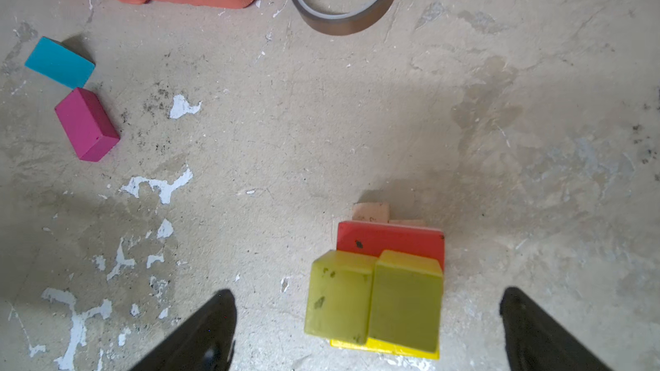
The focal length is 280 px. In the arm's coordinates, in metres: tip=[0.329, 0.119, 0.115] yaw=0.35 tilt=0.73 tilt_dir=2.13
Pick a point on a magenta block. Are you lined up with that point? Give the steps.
Magenta block: pixel (87, 124)
Going straight down, the gripper lands at: (375, 286)
Gap right in the image ~ -0.257 m
Gap up in the image ~ 0.102 m
Image right, in the arm's axes = (cos(yaw), sin(yaw)) = (cos(0.35), sin(0.35)) = (0.939, 0.343)
Image up, in the arm's axes = (-sin(yaw), cos(yaw)) = (-0.343, 0.939)
Move = gap right * image right + gap up * image up = -0.257 * (0.939, 0.343) + 0.102 * (-0.343, 0.939) = (-0.276, 0.008) m
New position = tip + move = (0.329, 0.119) + (-0.276, 0.008) = (0.053, 0.127) m
Length of the move = sqrt((-0.276)**2 + 0.008**2) = 0.276 m
Lined up (within 0.02 m)? 0.276 >= 0.02, so no
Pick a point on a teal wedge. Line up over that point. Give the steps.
Teal wedge: pixel (59, 62)
Going straight down, the gripper lands at: (375, 286)
Gap right in the image ~ -0.301 m
Gap up in the image ~ 0.160 m
Image right, in the arm's axes = (cos(yaw), sin(yaw)) = (cos(0.35), sin(0.35)) = (0.939, 0.343)
Image up, in the arm's axes = (-sin(yaw), cos(yaw)) = (-0.343, 0.939)
Move = gap right * image right + gap up * image up = -0.301 * (0.939, 0.343) + 0.160 * (-0.343, 0.939) = (-0.338, 0.047) m
New position = tip + move = (0.329, 0.119) + (-0.338, 0.047) = (-0.009, 0.166) m
Length of the move = sqrt((-0.338)**2 + 0.047**2) = 0.341 m
Lined up already (within 0.02 m)? 0.341 >= 0.02, so no
